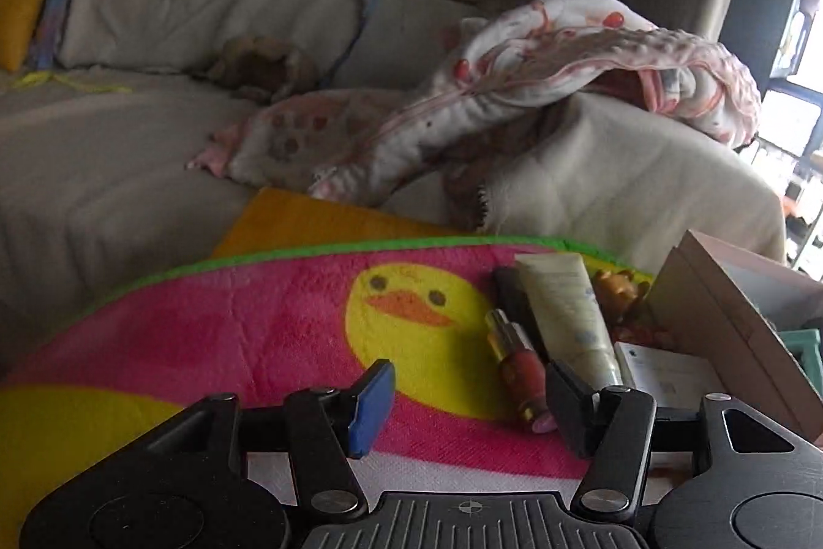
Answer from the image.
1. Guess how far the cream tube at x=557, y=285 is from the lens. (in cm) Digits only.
27.0
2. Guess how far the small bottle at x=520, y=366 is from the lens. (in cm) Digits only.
21.2
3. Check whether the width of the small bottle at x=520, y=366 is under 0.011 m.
No.
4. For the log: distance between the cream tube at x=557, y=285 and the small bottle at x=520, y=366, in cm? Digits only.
7.3
